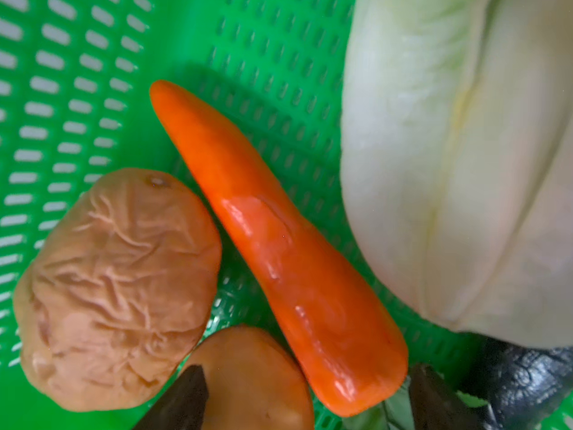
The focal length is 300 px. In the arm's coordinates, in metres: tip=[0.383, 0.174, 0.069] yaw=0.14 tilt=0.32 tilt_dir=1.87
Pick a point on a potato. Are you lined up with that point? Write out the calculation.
Potato: pixel (258, 406)
Going straight down, the gripper lands at: (306, 356)
Offset right in the picture ≈ -0.016 m
Offset up in the picture ≈ -0.010 m
Picture right, in the arm's axes = (cos(yaw), sin(yaw)) = (cos(0.14), sin(0.14)) = (0.990, 0.140)
Picture up, in the arm's axes = (-sin(yaw), cos(yaw)) = (-0.140, 0.990)
Move = offset right × picture right + offset up × picture up = -0.016 × (0.990, 0.140) + (-0.010) × (-0.140, 0.990) = (-0.014, -0.012) m
Goal = tip + move = (0.383, 0.174) + (-0.014, -0.012) = (0.369, 0.162) m
Length of the move = √((-0.014)² + (-0.012)²) = 0.018 m
Lined up (within 0.02 m)? 0.018 < 0.02, so yes
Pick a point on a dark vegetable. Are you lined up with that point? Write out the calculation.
Dark vegetable: pixel (534, 378)
Going straight down, the gripper lands at: (306, 356)
Offset right in the picture ≈ 0.087 m
Offset up in the picture ≈ -0.013 m
Picture right, in the arm's axes = (cos(yaw), sin(yaw)) = (cos(0.14), sin(0.14)) = (0.990, 0.140)
Picture up, in the arm's axes = (-sin(yaw), cos(yaw)) = (-0.140, 0.990)
Move = offset right × picture right + offset up × picture up = 0.087 × (0.990, 0.140) + (-0.013) × (-0.140, 0.990) = (0.088, -0.001) m
Goal = tip + move = (0.383, 0.174) + (0.088, -0.001) = (0.471, 0.173) m
Length of the move = √(0.088² + (-0.001)²) = 0.088 m
Lined up (within 0.02 m)? 0.088 ≥ 0.02, so no
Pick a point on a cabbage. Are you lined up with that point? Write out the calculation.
Cabbage: pixel (549, 126)
Going straight down, the gripper lands at: (306, 356)
Offset right in the picture ≈ 0.043 m
Offset up in the picture ≈ 0.070 m
Picture right, in the arm's axes = (cos(yaw), sin(yaw)) = (cos(0.14), sin(0.14)) = (0.990, 0.140)
Picture up, in the arm's axes = (-sin(yaw), cos(yaw)) = (-0.140, 0.990)
Move = offset right × picture right + offset up × picture up = 0.043 × (0.990, 0.140) + 0.070 × (-0.140, 0.990) = (0.033, 0.075) m
Goal = tip + move = (0.383, 0.174) + (0.033, 0.075) = (0.416, 0.249) m
Length of the move = √(0.033² + 0.075²) = 0.082 m
Lined up (within 0.02 m)? 0.082 ≥ 0.02, so no
